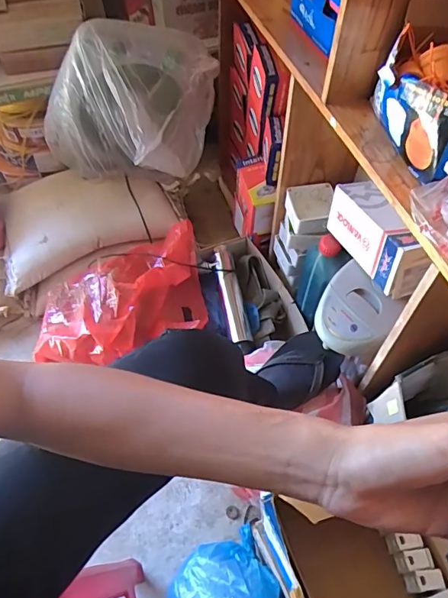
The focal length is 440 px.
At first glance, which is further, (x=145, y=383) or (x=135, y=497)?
(x=135, y=497)

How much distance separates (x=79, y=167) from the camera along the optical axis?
1337 millimetres

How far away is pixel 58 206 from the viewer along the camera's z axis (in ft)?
4.32

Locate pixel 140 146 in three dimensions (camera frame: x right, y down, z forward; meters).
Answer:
(-0.219, -0.399, 1.179)

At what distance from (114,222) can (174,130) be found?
1.012 feet

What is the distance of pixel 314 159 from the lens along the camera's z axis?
3.375 feet

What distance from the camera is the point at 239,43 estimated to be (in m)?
1.16

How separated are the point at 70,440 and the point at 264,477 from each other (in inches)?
5.78

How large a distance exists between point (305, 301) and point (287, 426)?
820 mm

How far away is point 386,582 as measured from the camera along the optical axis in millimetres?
516

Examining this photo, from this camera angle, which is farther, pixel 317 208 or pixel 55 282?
pixel 55 282

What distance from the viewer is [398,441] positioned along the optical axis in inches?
10.07

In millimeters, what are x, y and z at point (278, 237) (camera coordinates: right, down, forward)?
(146, -164, 1181)

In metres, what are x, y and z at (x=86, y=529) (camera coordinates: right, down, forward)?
(-0.130, 0.218, 0.416)

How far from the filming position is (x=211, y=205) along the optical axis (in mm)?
1514

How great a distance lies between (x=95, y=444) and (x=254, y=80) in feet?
3.41

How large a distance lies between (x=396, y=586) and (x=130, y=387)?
16.82 inches

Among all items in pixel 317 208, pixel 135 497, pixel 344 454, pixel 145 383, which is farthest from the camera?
pixel 317 208

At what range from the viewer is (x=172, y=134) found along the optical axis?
121.5 centimetres

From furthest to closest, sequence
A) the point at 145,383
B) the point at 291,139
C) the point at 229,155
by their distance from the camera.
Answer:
1. the point at 229,155
2. the point at 291,139
3. the point at 145,383

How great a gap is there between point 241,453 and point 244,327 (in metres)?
0.96

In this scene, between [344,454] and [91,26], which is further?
[91,26]

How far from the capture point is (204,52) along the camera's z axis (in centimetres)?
114.7
